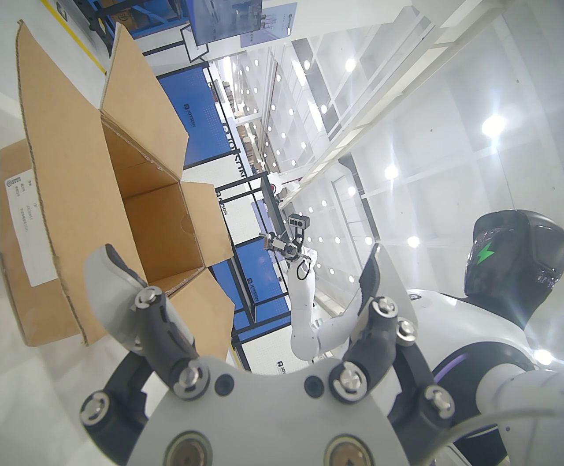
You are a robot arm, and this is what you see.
Depth to pixel <219, 329>, please. 1.1ft
What's the depth of pixel <192, 279> in this frame? 1.2ft
Which one is closer to the lens, pixel <275, 111> or pixel <328, 136>, in this image? pixel <328, 136>
What depth would a depth sensor at the camera report for pixel <394, 22>? 11.3ft
Need to know the nearer one: pixel <196, 126> or pixel <422, 125>. pixel <196, 126>
distance from pixel <275, 111> to pixel <328, 136>? 8.2ft
